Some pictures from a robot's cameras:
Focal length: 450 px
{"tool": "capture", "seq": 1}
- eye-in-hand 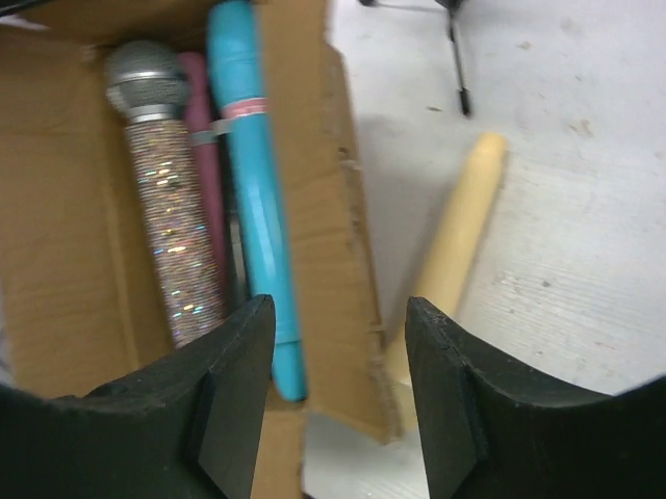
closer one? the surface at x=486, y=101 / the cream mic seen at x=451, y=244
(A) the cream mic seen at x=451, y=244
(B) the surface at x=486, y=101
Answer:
A
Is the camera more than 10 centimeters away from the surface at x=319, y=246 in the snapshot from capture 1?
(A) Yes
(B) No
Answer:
A
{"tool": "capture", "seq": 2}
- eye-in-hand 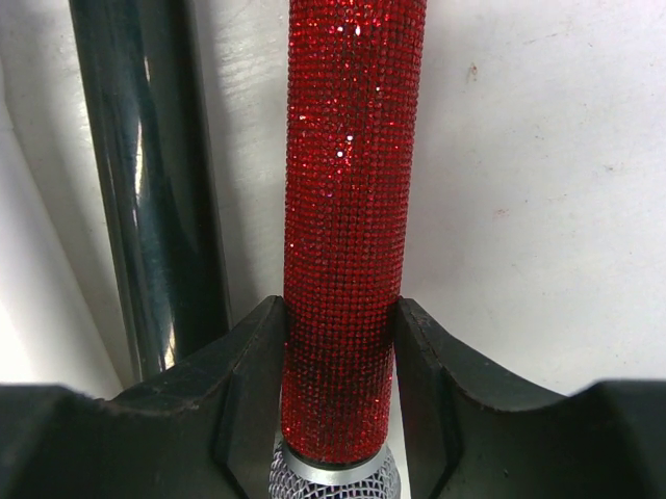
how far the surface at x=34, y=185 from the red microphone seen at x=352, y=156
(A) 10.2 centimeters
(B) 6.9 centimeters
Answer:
A
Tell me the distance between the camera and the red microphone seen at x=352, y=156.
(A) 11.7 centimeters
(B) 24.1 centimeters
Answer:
A
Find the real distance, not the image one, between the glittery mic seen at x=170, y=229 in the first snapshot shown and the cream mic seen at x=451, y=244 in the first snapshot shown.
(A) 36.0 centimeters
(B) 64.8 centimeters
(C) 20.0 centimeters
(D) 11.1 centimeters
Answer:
C
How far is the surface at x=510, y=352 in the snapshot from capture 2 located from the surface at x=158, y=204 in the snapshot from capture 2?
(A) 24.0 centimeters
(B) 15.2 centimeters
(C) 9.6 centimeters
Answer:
B
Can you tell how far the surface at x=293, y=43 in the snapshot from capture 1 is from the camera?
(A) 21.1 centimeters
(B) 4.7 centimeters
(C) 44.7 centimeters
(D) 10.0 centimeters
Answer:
A
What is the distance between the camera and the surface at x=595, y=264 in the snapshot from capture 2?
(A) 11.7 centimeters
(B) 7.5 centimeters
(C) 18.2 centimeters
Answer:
C
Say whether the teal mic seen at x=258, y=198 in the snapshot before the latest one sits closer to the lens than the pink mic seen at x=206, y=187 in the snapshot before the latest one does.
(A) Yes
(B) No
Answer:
A
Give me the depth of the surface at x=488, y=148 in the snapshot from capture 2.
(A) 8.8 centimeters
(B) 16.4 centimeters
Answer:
B
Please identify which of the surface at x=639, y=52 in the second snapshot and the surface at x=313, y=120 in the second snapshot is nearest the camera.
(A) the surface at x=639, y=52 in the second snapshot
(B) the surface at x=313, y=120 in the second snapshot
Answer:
B
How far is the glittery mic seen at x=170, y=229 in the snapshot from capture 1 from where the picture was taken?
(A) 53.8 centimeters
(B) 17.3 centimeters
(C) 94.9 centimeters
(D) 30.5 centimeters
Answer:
D
